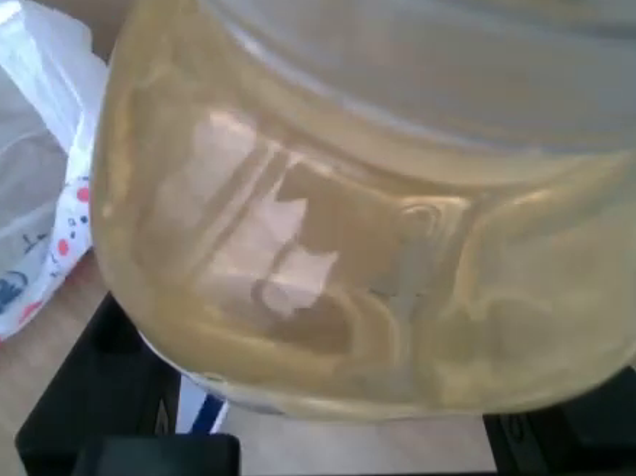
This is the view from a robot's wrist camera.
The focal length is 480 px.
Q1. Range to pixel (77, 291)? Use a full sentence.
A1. In camera coordinates, pixel (77, 291) has a depth of 35.1 centimetres.

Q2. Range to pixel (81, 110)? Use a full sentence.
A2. In camera coordinates, pixel (81, 110) has a depth of 30.5 centimetres.

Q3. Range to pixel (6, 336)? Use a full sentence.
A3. In camera coordinates, pixel (6, 336) has a depth of 29.3 centimetres.

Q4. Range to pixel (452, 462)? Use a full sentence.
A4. In camera coordinates, pixel (452, 462) has a depth of 37.7 centimetres.

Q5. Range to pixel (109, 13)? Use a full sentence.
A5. In camera coordinates, pixel (109, 13) has a depth of 53.5 centimetres.

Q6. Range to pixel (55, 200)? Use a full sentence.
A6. In camera coordinates, pixel (55, 200) has a depth of 37.6 centimetres.

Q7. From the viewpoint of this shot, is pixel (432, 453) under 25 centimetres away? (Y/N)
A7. N

